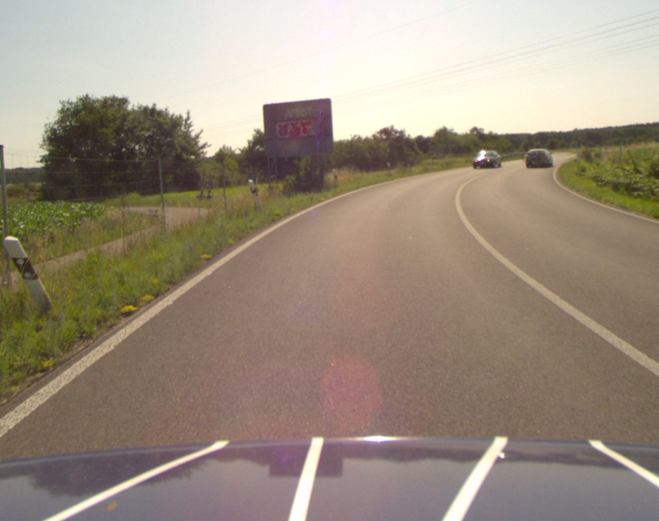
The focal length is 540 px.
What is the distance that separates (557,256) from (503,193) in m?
12.5

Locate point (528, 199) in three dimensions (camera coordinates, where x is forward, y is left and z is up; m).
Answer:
(18.80, -6.89, 2.16)

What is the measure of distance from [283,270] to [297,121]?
60.8 feet

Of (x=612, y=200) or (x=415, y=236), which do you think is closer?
(x=415, y=236)

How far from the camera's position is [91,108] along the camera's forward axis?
43.3 meters

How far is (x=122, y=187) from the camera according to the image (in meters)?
45.5

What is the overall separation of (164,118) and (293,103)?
26.1m

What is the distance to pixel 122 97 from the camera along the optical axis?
48357 millimetres

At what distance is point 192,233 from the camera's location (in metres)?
12.0

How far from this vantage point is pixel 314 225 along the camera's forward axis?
1323cm

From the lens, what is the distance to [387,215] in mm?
14950

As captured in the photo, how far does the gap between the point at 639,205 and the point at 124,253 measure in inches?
551

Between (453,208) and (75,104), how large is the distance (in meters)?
38.9

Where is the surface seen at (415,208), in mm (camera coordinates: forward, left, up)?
(16375, -2597, 1577)

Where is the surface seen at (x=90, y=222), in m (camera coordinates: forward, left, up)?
(19.40, 8.63, 1.36)

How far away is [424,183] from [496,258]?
763 inches

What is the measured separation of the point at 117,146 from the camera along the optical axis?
144ft

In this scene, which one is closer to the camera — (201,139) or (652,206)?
(652,206)

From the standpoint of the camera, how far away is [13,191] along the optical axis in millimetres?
54802

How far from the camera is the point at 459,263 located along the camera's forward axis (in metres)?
8.60

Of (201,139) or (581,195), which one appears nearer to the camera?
(581,195)

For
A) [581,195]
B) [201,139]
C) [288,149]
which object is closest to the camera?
[581,195]

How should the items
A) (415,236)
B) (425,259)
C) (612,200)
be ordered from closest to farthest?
(425,259), (415,236), (612,200)
